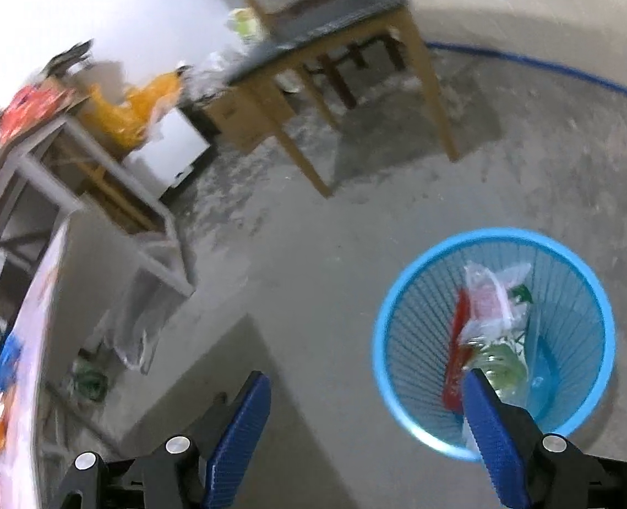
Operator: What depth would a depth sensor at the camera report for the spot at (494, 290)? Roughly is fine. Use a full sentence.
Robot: By my estimate, the spot at (494, 290) is 30 centimeters from the camera.
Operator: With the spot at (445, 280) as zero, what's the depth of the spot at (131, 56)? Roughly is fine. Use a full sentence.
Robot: The spot at (131, 56) is farther from the camera than the spot at (445, 280) by 108 centimeters.
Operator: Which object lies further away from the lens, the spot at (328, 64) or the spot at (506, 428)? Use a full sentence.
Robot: Comparing the spot at (506, 428) and the spot at (328, 64), the more distant object is the spot at (328, 64).
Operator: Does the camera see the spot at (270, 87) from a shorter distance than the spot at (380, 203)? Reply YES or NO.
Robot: NO.
